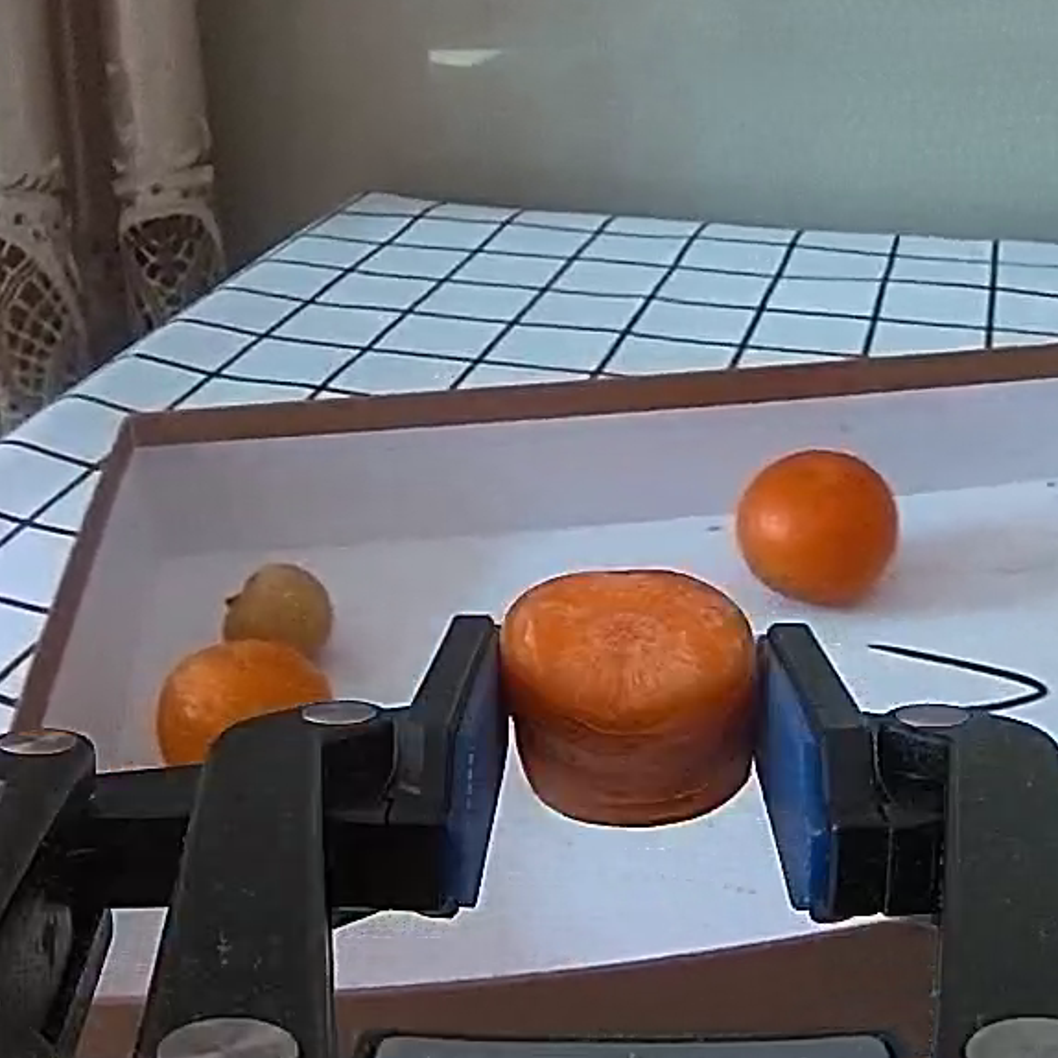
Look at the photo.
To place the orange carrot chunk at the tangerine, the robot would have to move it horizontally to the right in the image.
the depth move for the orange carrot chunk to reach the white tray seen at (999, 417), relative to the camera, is farther
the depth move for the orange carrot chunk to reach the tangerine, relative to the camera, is farther
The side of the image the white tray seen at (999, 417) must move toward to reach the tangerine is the left.
